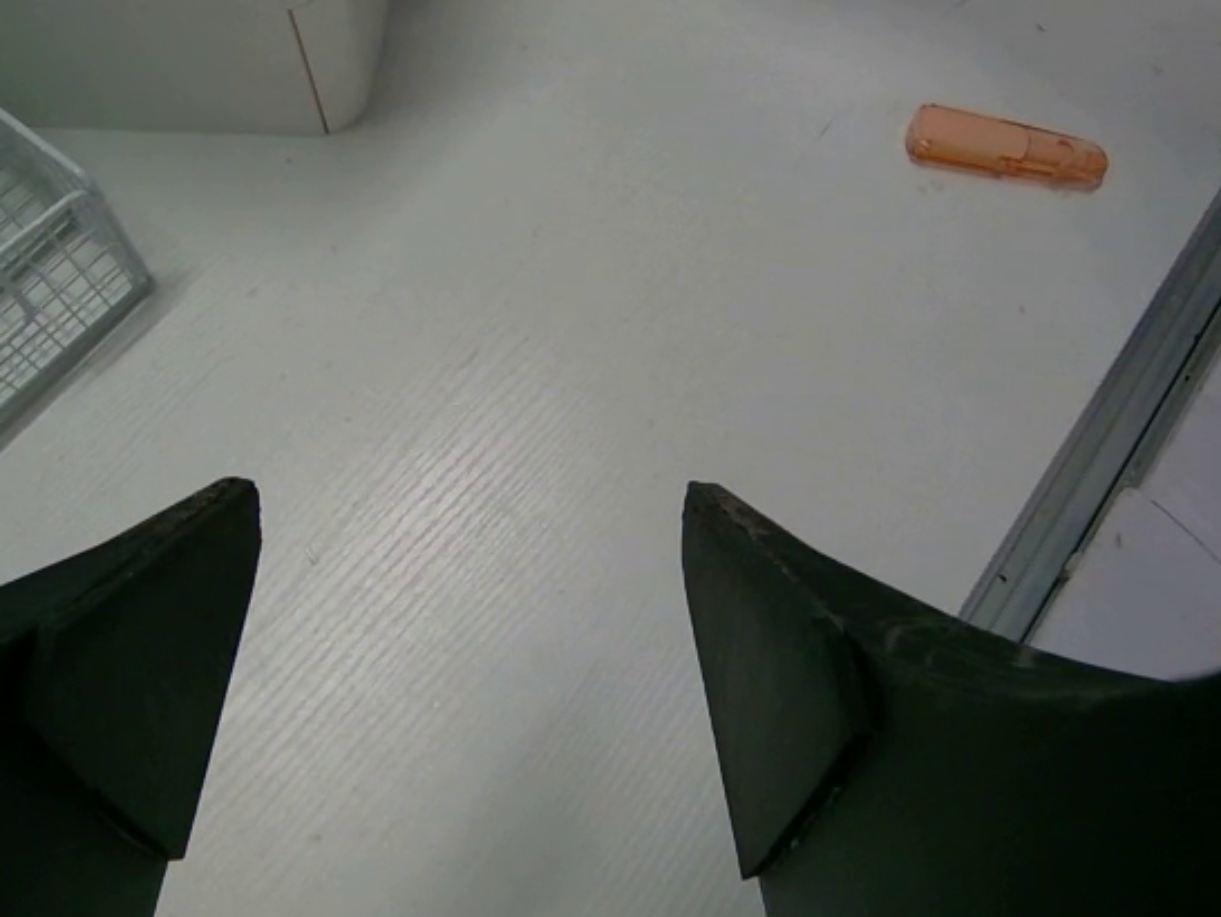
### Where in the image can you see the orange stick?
<1007, 148>

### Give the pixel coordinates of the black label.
black label not found

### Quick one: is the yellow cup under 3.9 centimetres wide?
yellow cup not visible

